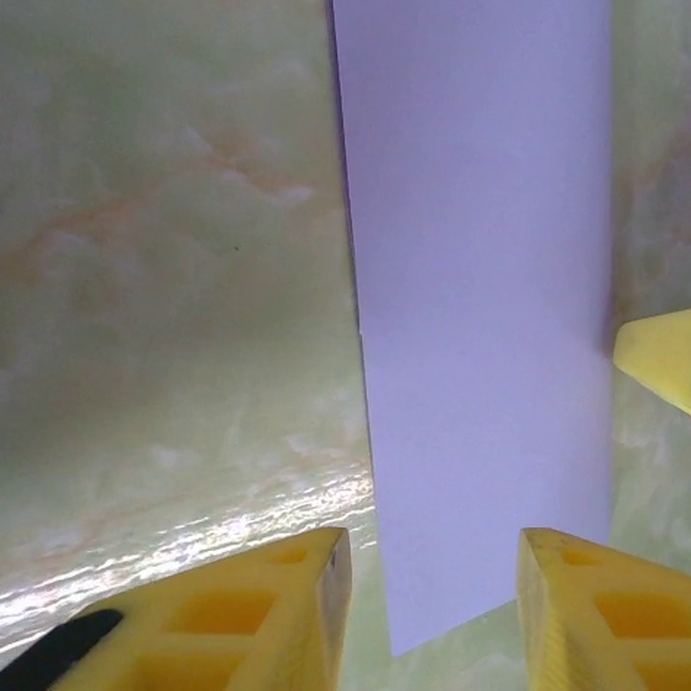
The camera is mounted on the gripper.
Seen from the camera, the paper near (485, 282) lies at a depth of 17 centimetres.
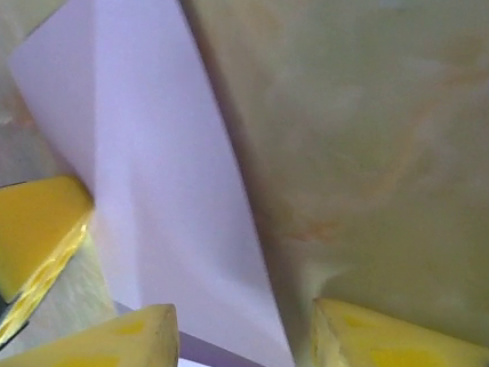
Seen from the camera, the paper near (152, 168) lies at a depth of 12 centimetres.
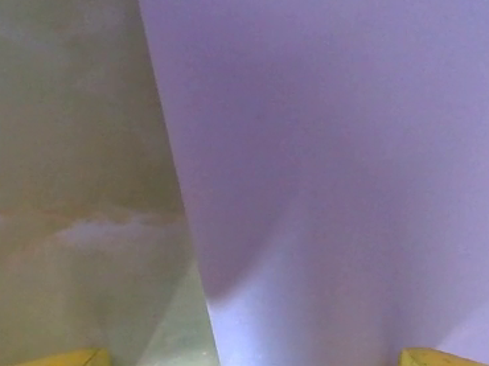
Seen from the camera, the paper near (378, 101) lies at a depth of 9 centimetres.
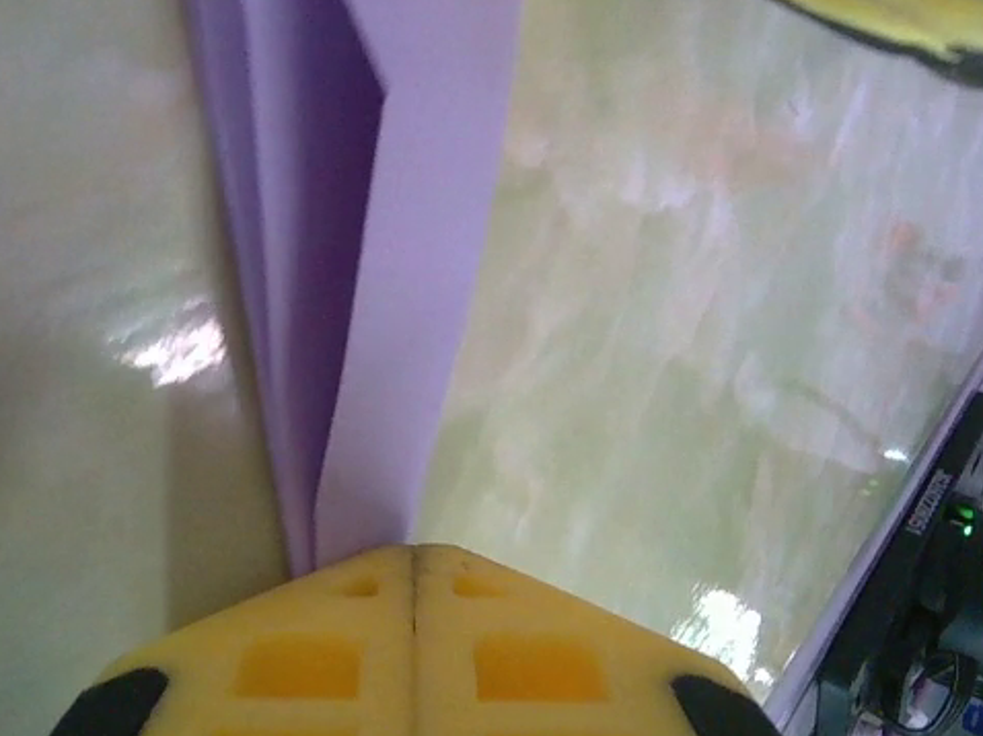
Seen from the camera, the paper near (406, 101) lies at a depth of 8 centimetres.
